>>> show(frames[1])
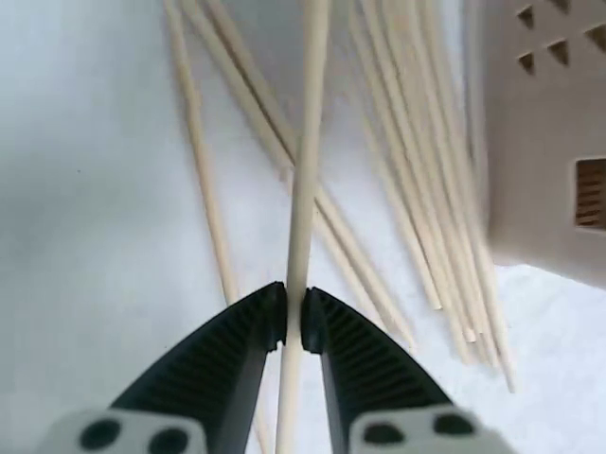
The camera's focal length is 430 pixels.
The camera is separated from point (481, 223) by 0.203m.
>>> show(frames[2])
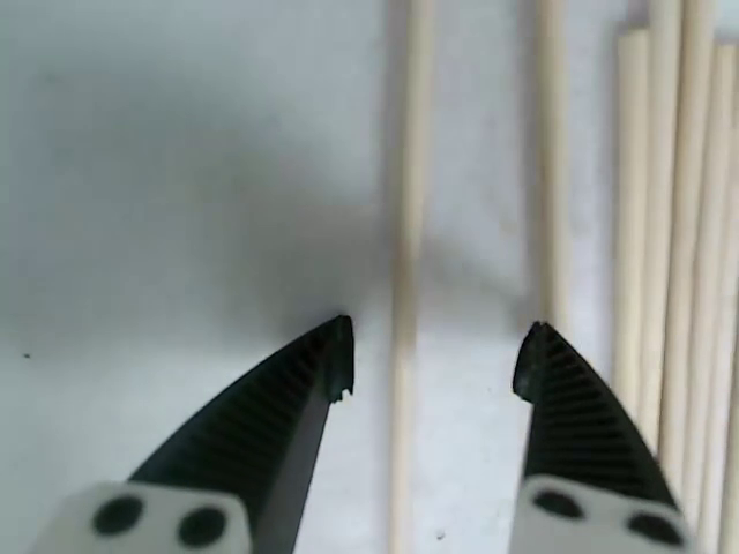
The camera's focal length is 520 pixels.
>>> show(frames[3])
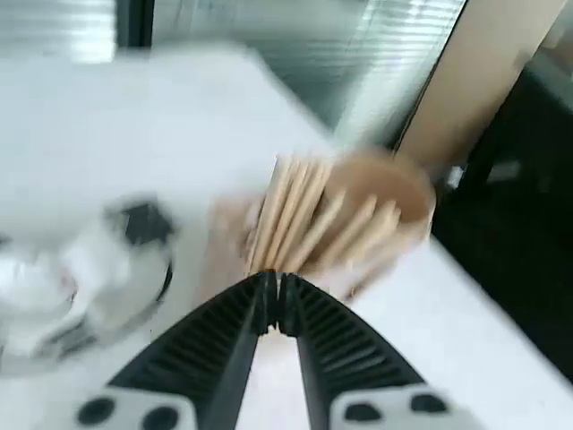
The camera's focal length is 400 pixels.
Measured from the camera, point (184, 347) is 0.095m away.
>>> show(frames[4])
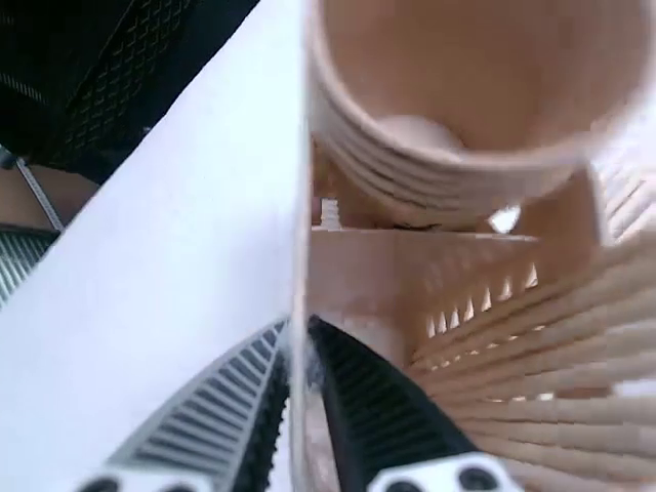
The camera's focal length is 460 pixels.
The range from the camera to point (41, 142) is 0.603m.
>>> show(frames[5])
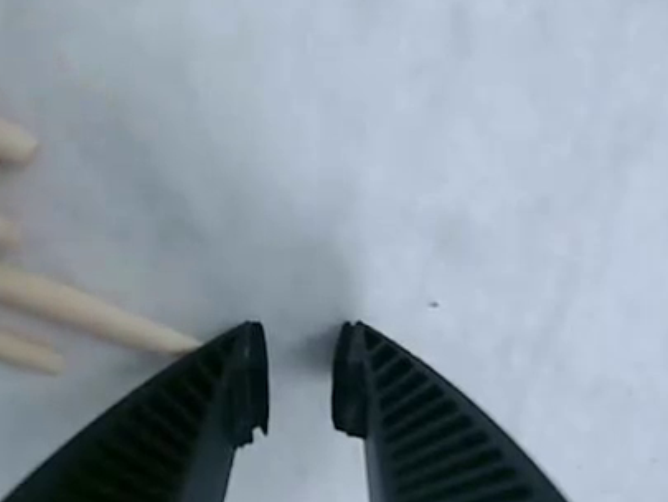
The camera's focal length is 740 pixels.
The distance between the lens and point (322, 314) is 0.151m.
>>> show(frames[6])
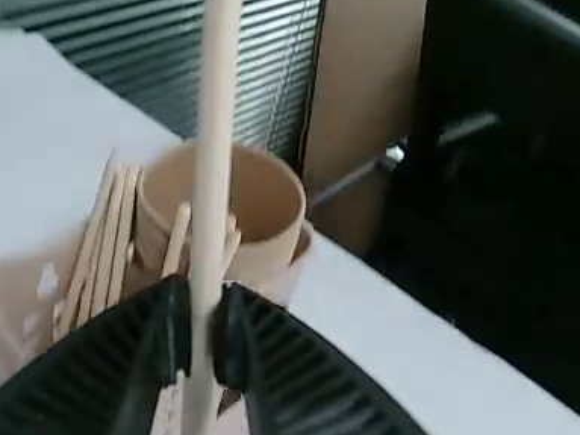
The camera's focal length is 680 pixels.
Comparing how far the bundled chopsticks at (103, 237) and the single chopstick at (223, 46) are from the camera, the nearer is the single chopstick.
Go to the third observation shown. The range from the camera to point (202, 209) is 0.442m.
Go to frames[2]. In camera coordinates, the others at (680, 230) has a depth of 0.137m.
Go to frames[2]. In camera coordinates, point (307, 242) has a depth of 0.127m.
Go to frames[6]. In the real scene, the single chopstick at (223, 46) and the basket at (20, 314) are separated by 0.207m, point to point.
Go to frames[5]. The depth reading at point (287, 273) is 0.147m.
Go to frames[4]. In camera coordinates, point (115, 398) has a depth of 0.351m.
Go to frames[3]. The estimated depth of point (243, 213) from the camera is 0.258m.
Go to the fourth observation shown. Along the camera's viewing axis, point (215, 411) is 0.093m out.
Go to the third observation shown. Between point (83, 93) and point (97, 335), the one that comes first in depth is point (97, 335).
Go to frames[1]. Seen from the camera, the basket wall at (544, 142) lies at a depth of 0.163m.
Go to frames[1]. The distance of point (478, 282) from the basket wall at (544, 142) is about 0.075m.
